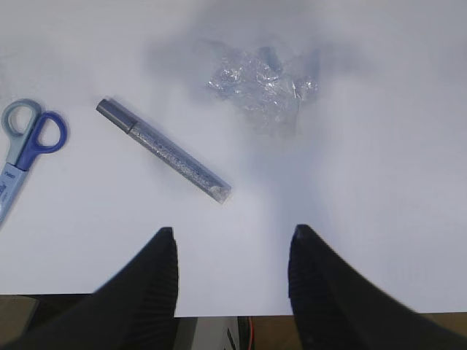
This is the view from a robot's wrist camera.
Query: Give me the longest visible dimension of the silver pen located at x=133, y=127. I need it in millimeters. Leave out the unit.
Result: 130
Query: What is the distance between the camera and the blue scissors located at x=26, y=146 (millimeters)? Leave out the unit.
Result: 304
